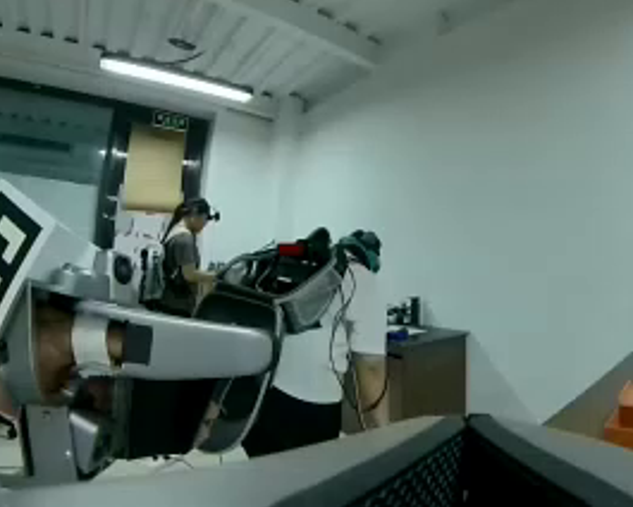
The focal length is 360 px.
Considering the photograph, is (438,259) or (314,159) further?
(314,159)

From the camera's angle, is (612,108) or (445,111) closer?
(612,108)

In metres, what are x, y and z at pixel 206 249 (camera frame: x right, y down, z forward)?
(-1.116, -0.034, 3.895)

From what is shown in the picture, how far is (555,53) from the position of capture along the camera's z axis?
1.378 meters

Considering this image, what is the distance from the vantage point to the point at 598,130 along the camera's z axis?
1.187m

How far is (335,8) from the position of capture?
234.9 centimetres

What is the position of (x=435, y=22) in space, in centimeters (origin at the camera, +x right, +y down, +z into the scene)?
(71.2, -163.5, 219.1)

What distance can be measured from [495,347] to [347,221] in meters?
1.622

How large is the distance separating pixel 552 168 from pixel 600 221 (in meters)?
0.358

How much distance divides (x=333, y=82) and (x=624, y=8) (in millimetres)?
2657

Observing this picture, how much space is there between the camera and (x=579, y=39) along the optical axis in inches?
49.61

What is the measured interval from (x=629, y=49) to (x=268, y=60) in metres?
2.950

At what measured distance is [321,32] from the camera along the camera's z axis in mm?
2449

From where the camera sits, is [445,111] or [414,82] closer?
[445,111]

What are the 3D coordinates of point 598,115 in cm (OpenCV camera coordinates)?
(118.5, -63.9, 118.7)

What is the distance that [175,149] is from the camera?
3940mm

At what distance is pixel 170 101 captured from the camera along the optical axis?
372.7cm

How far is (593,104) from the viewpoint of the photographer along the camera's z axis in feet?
3.958

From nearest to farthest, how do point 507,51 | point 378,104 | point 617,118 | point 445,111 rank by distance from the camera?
point 617,118
point 507,51
point 445,111
point 378,104

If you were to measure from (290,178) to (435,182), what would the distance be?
6.890 feet

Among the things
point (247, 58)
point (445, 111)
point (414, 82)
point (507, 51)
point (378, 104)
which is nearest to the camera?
point (507, 51)

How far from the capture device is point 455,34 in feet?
6.625

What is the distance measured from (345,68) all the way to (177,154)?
1.967m
